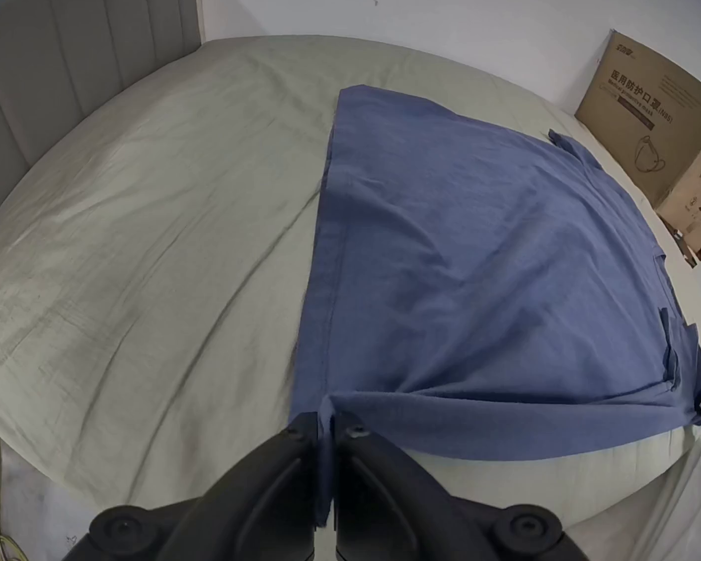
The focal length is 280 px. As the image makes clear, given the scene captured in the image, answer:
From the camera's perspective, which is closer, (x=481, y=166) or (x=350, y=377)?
(x=350, y=377)

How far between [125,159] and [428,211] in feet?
1.102

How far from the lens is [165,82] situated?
40.3cm

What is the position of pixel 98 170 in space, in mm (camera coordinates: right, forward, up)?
(-291, 226, 137)

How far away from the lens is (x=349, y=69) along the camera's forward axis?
0.472 meters

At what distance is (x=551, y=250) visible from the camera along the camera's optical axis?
244 mm

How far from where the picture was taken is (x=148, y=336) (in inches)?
5.63

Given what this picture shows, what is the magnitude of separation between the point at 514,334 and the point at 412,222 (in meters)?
0.118

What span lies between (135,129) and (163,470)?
1.350ft

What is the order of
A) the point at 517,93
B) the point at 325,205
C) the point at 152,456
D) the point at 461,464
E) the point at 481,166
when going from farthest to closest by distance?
the point at 517,93 > the point at 481,166 > the point at 325,205 > the point at 461,464 > the point at 152,456

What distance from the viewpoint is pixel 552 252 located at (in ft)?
0.796

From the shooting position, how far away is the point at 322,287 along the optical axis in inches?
7.12

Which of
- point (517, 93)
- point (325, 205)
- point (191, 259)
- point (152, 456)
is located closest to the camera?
point (152, 456)

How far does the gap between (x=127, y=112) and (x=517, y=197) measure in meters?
0.592

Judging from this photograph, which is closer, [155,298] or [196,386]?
[196,386]

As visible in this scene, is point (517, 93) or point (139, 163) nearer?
point (139, 163)

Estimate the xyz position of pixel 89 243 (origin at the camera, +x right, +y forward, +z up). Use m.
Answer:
(-0.222, 0.172, 0.037)

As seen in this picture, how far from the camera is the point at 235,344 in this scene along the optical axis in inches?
5.94

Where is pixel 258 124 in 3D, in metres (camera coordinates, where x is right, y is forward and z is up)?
(-0.104, 0.292, 0.187)

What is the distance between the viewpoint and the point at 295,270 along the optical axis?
0.608ft

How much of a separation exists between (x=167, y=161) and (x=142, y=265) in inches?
5.52

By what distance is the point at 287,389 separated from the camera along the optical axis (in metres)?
0.142

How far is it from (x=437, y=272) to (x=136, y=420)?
8.67 inches
